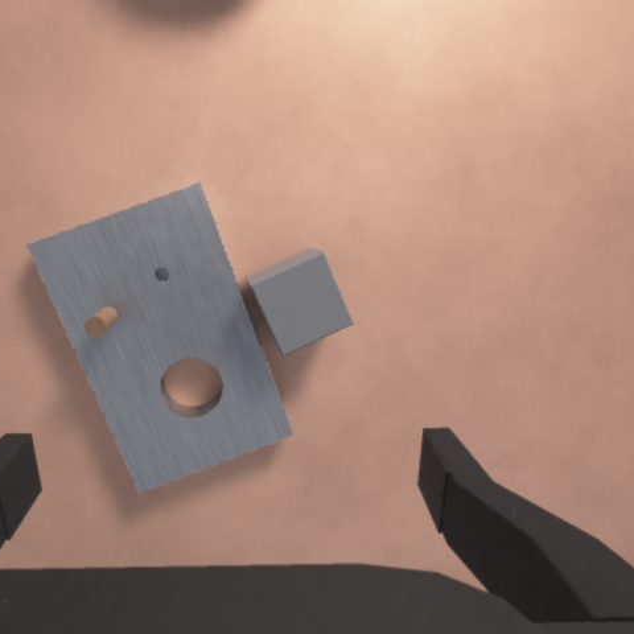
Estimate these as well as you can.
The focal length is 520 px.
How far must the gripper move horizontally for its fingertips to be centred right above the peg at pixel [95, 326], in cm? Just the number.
5.5
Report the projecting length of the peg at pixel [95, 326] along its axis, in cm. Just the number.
2.7
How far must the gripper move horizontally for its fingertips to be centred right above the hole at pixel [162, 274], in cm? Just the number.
3.9
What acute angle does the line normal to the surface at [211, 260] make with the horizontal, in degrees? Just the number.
90
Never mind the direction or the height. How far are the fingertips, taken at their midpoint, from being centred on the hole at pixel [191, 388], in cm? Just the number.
3.4
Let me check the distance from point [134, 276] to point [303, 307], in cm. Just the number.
8.1
